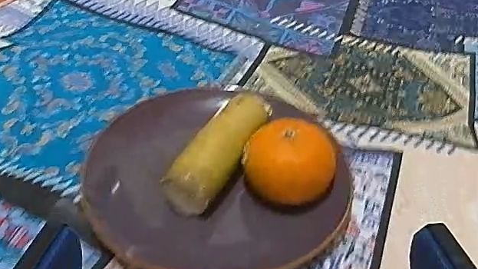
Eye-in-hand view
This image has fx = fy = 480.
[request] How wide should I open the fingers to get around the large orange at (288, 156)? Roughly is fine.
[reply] Probably around 6 centimeters.
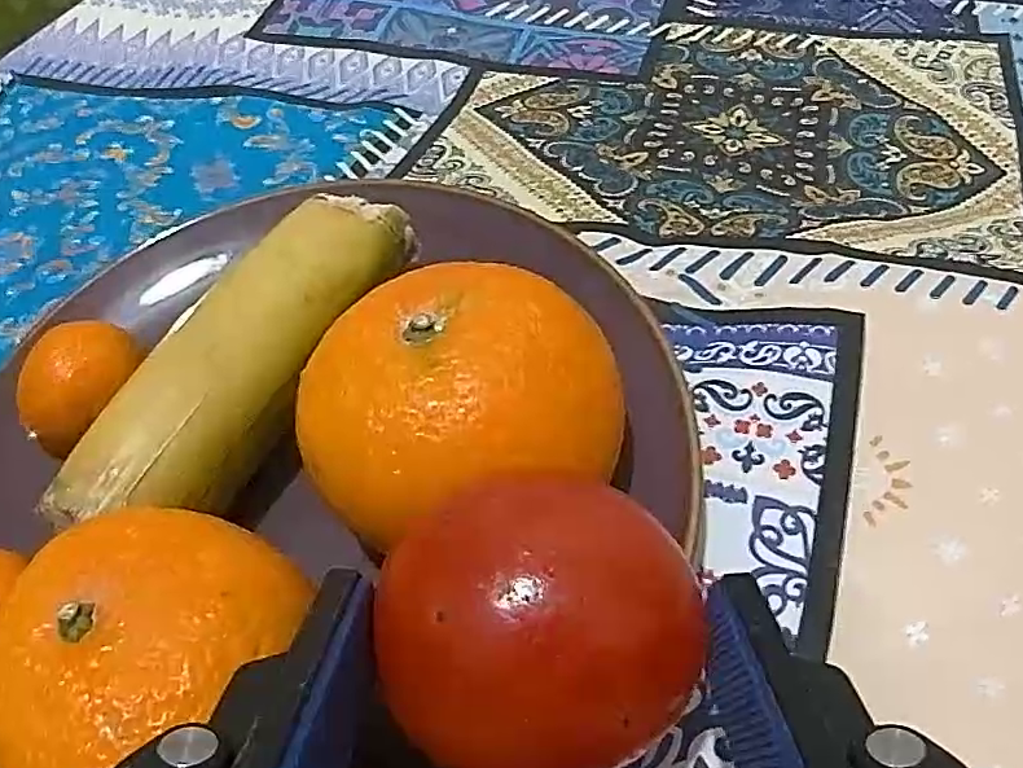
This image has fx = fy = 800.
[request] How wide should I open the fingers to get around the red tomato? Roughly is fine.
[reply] Probably around 5 centimeters.
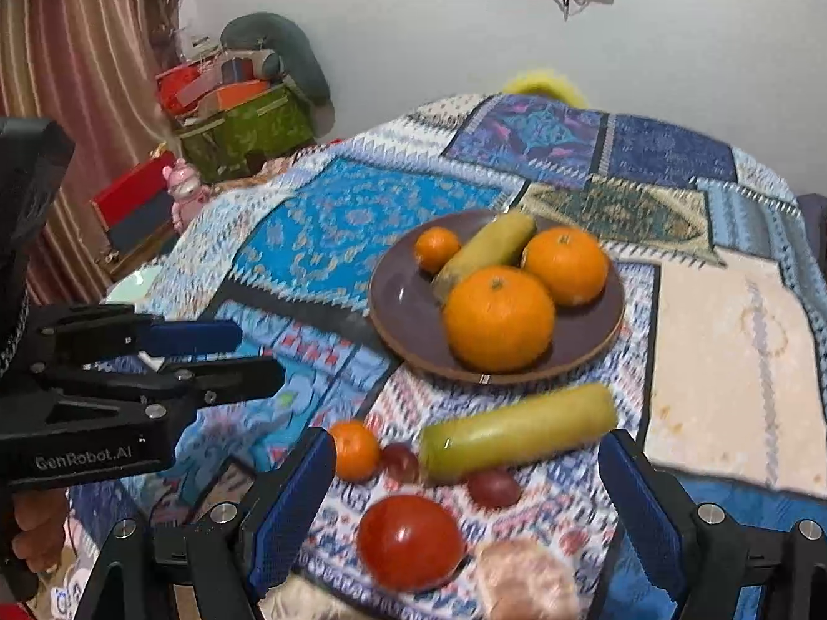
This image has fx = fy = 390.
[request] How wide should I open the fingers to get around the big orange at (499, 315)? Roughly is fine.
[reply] Probably around 7 centimeters.
